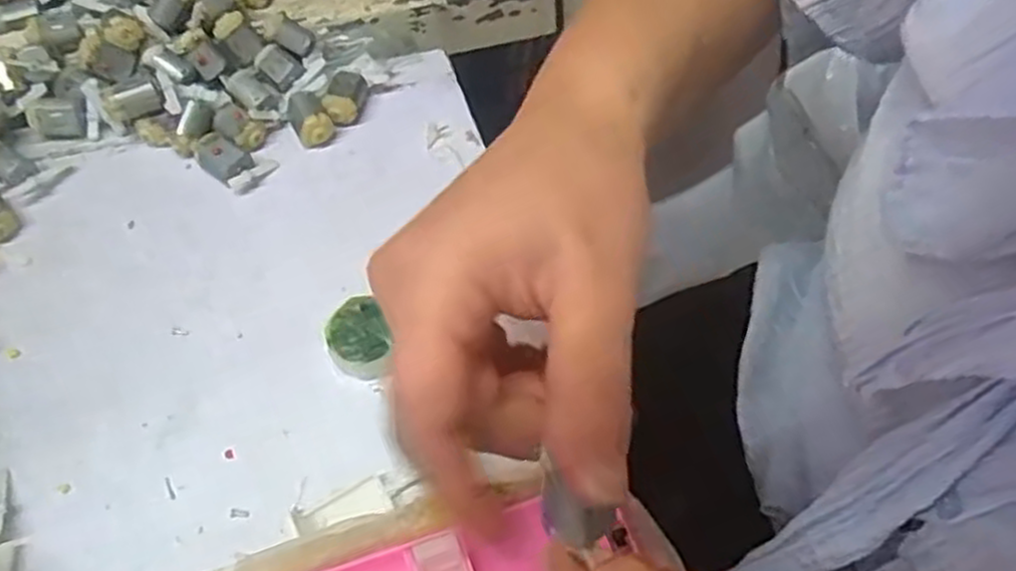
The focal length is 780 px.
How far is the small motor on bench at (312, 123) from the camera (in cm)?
41.5
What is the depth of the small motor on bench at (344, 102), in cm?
42.3
